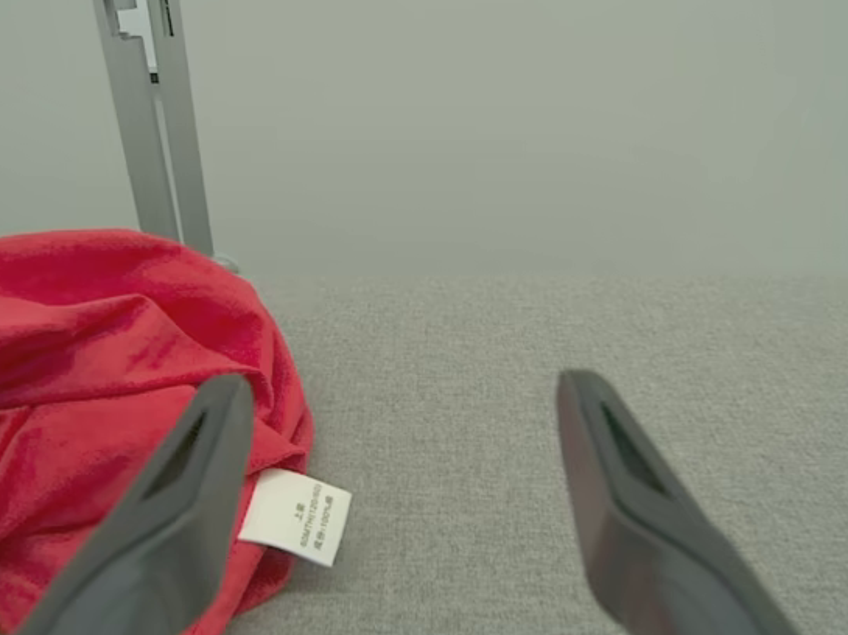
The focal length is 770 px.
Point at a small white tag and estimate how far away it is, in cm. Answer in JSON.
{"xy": [294, 519], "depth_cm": 24.4}
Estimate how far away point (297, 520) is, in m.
0.24
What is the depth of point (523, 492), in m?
0.29
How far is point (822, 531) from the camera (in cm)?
27.2
